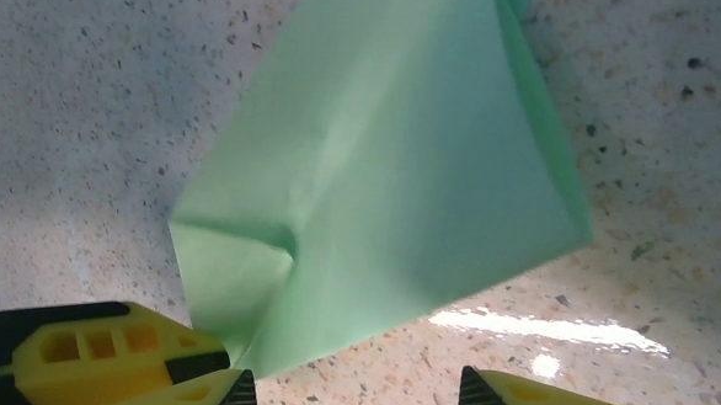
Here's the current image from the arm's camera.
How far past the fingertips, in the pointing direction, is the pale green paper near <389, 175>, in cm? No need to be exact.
6

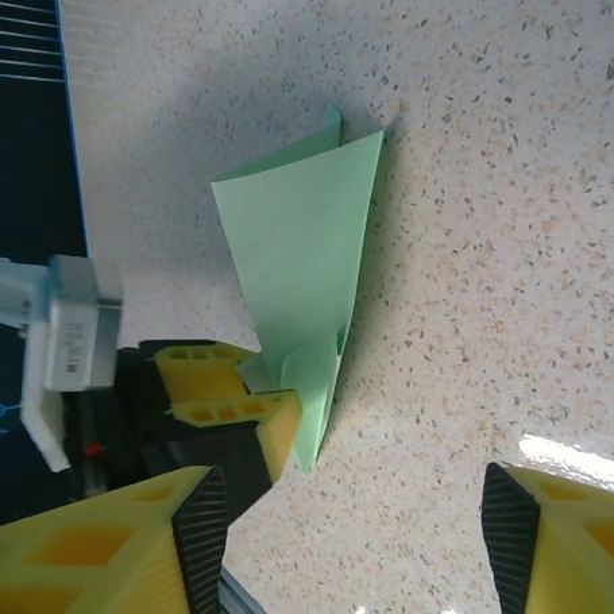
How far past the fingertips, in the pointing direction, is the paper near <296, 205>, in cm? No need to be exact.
17

